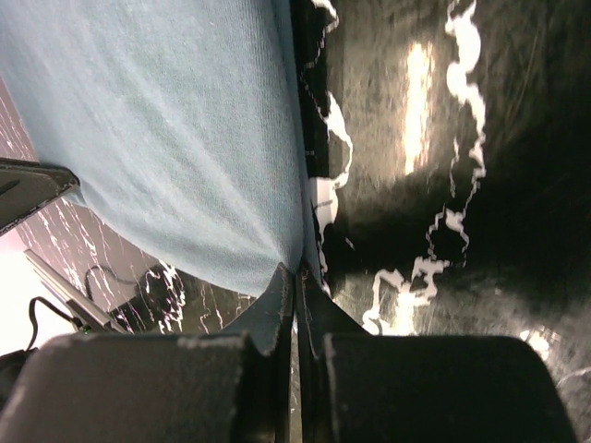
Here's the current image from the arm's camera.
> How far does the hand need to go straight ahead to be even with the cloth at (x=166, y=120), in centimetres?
I'd say 5.3 centimetres.
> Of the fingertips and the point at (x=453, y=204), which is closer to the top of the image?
The point at (x=453, y=204) is nearer the top of the image than the fingertips.
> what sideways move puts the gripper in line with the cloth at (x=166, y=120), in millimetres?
Probably 55 millimetres to the left.
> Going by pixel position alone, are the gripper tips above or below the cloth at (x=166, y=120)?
In the shot, the gripper tips are below the cloth at (x=166, y=120).
